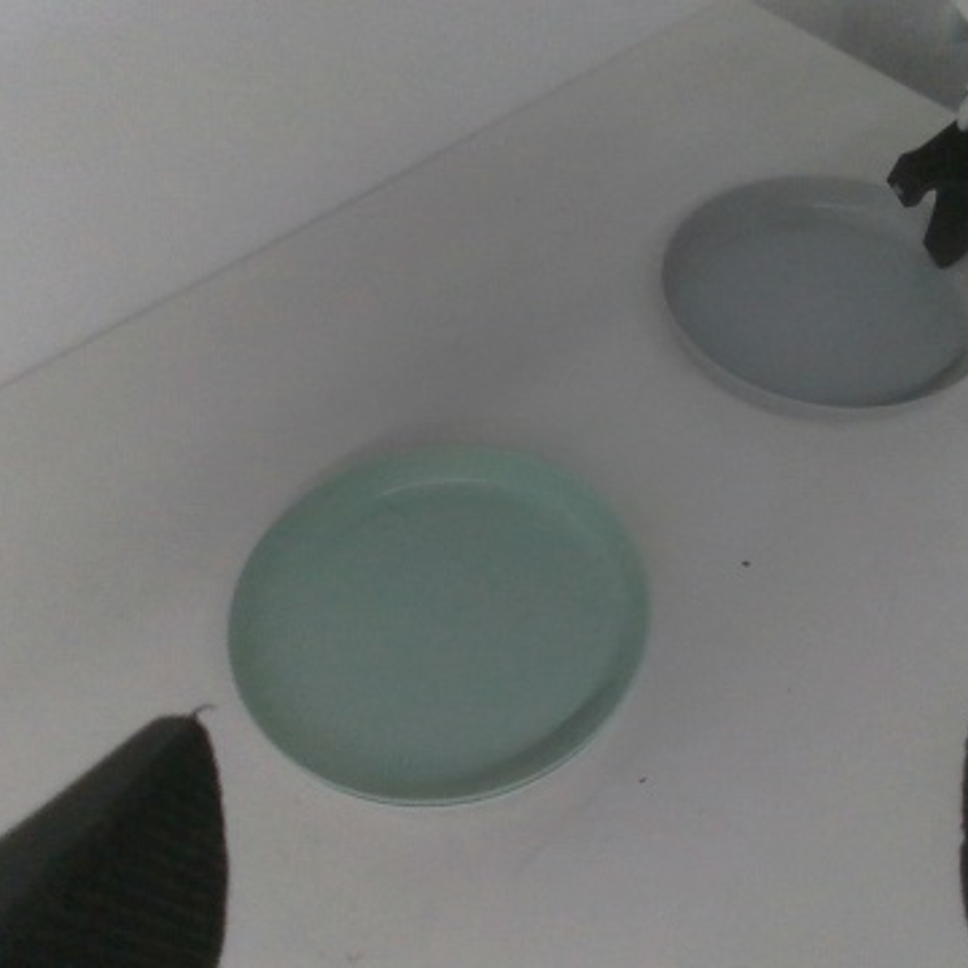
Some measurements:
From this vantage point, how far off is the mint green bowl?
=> Roughly 578 mm.
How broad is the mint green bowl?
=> Roughly 192 mm.
